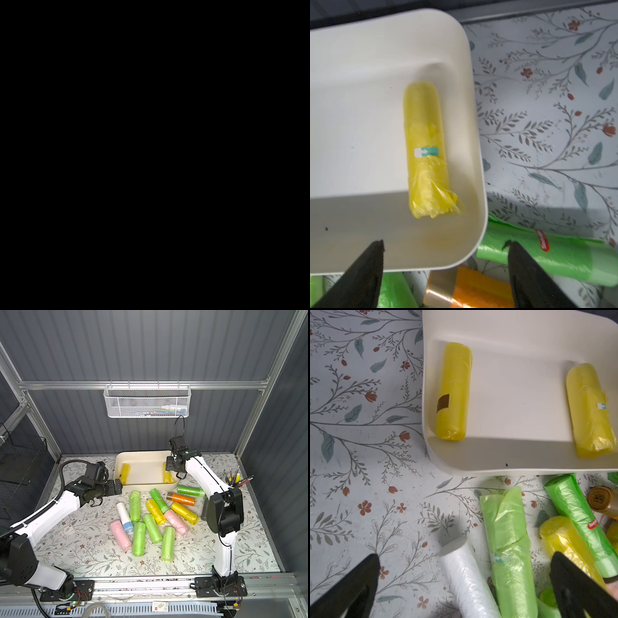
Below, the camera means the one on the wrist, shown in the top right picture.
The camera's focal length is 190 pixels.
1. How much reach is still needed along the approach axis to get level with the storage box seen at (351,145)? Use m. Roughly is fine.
0.18 m.
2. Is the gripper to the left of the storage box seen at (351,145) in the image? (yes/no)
No.
